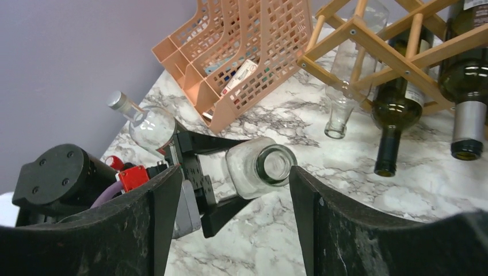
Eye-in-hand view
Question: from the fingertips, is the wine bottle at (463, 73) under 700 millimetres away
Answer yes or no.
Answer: Yes

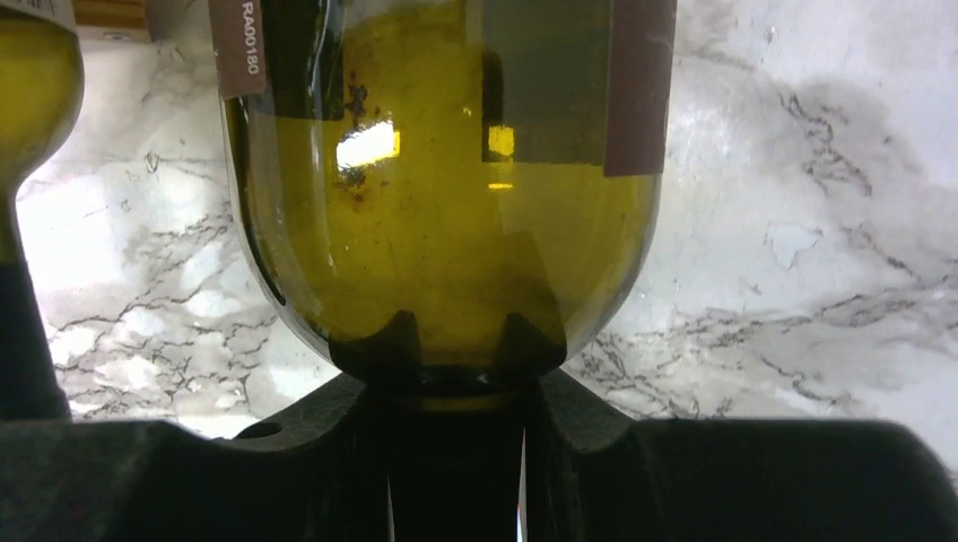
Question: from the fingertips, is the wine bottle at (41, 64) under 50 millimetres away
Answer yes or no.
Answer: No

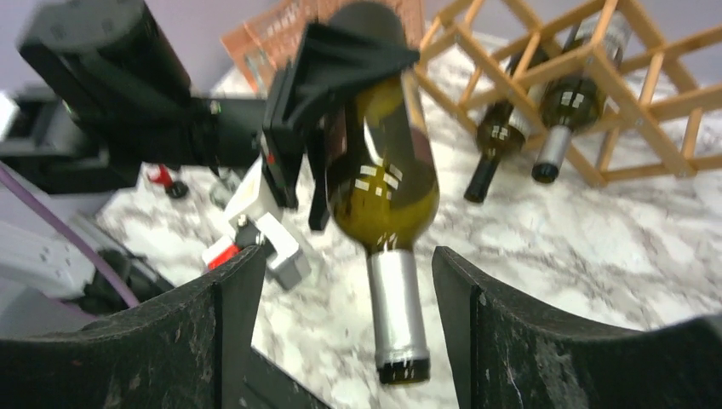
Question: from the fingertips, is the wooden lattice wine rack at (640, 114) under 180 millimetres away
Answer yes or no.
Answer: No

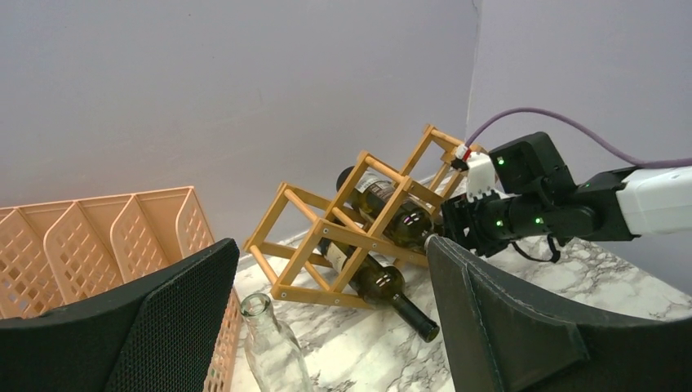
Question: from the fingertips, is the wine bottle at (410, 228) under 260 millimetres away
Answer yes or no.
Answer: No

